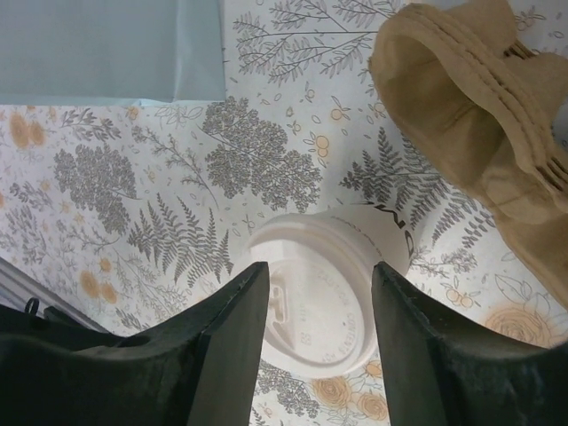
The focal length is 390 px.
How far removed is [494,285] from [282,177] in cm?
18.2

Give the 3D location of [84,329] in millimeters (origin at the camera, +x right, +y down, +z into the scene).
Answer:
(-110, 65, 222)

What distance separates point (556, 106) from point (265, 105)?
0.696 feet

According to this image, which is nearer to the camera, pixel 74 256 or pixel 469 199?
pixel 469 199

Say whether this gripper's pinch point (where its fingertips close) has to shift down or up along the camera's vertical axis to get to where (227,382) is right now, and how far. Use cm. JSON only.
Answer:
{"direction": "down", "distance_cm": 1.9}

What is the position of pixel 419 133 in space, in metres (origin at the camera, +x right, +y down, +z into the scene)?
(0.086, -0.050, 0.236)

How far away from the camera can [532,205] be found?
6.72 inches

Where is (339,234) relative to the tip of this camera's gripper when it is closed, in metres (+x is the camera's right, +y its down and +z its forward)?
(0.012, -0.010, 0.030)

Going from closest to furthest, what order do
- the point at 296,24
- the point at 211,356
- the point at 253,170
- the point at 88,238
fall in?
the point at 211,356 → the point at 296,24 → the point at 253,170 → the point at 88,238

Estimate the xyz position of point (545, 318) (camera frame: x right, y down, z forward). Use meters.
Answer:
(0.173, 0.070, 0.236)

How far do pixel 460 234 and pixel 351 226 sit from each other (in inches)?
4.22

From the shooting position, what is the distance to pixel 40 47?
0.23 m

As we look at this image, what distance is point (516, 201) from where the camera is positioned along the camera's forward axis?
17.8 cm

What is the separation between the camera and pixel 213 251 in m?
0.39

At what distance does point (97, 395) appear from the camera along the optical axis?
46 mm

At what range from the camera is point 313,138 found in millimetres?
300

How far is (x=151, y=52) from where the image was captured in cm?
27.5

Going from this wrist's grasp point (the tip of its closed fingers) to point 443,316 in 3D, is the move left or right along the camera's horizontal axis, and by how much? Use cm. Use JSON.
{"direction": "right", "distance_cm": 2.3}

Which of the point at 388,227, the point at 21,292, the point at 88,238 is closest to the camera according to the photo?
the point at 388,227

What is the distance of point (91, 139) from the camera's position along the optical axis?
45.5 cm

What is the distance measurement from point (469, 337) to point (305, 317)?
0.417 feet

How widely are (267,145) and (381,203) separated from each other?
0.355ft

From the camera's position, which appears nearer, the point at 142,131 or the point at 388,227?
the point at 388,227

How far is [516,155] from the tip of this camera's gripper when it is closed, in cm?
9.6

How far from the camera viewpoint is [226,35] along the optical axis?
1.062 ft

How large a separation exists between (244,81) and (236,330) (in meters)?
0.27
